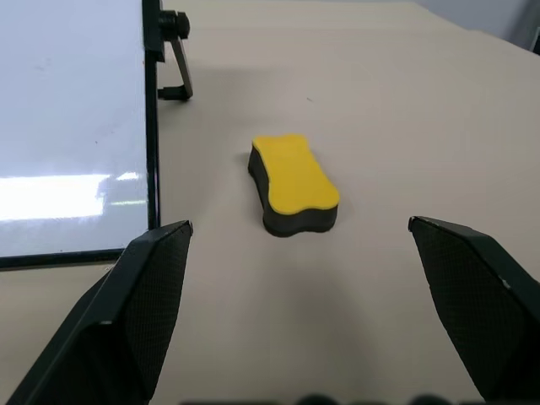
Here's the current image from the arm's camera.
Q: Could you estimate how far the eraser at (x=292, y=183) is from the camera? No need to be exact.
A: Roughly 17 cm.
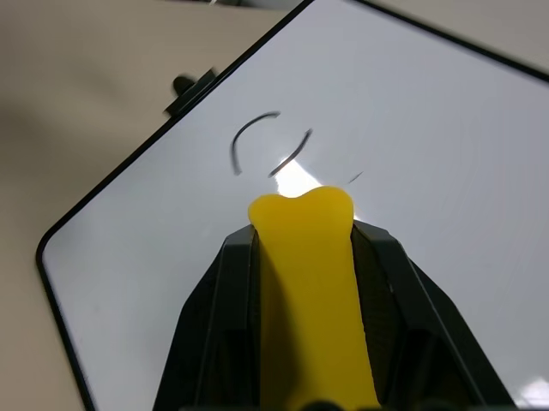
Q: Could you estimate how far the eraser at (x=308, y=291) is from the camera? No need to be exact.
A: Roughly 9 cm.
